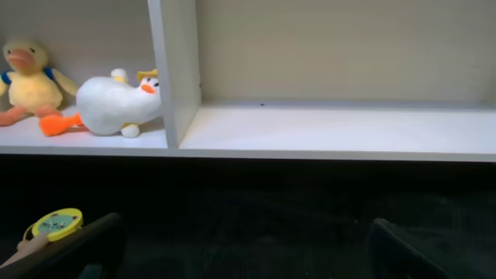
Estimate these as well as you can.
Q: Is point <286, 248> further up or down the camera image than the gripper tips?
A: Down
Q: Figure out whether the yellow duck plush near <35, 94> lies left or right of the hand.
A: left
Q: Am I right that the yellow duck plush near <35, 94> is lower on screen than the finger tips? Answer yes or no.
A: No
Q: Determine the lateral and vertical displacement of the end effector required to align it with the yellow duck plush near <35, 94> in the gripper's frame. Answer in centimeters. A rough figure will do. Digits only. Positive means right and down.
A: -31, 4
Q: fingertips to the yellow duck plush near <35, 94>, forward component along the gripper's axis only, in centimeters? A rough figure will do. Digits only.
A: 27
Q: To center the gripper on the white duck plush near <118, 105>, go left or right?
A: left
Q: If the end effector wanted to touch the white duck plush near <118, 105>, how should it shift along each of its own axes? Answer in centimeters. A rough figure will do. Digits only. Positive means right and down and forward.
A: -16, 3, 21
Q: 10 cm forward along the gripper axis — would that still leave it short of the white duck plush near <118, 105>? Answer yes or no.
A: Yes
